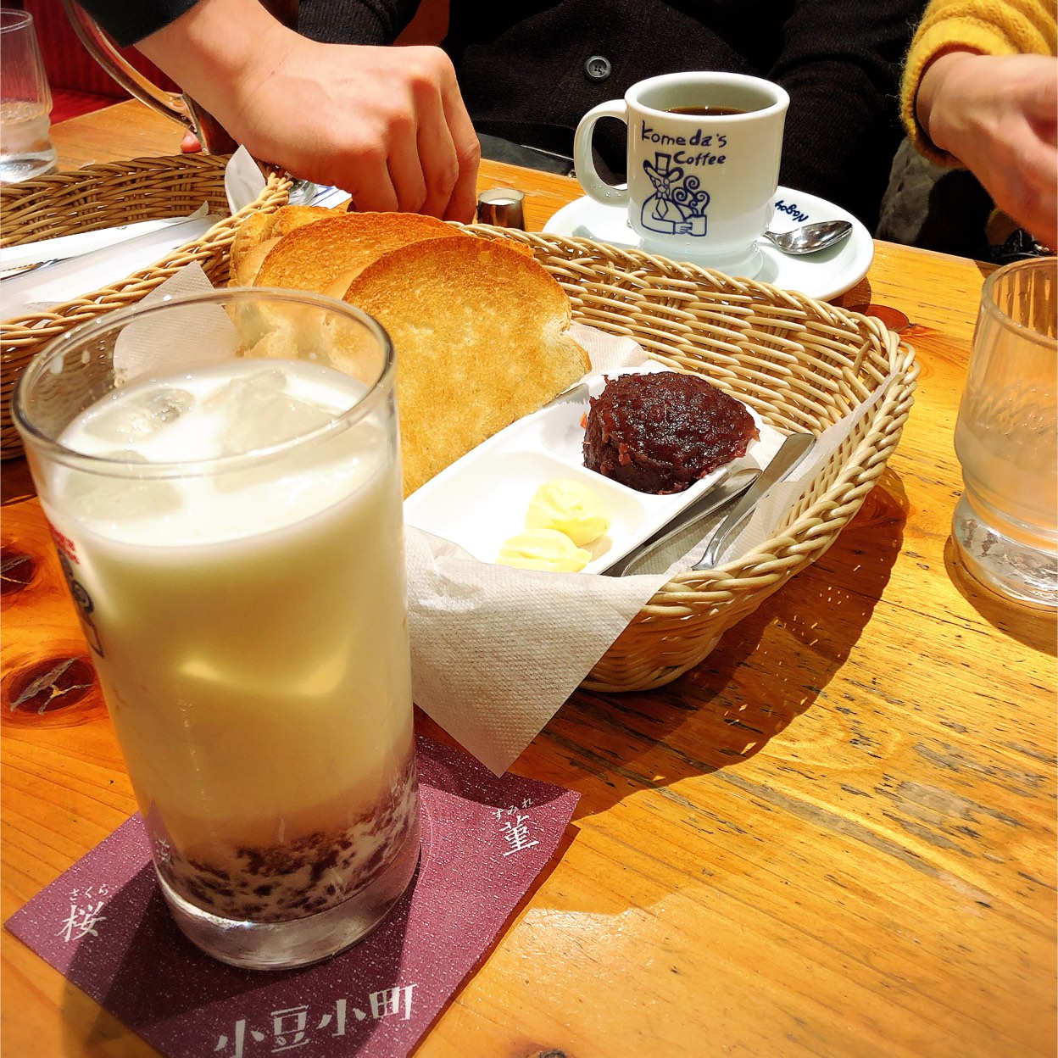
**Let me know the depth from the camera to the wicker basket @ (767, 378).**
48.1 cm

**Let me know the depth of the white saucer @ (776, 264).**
56.0 cm

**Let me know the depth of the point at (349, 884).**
32.5 cm

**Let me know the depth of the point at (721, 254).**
54.4 cm

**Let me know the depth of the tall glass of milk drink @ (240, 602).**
28.5 cm

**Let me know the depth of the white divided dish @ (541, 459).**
45.3 cm

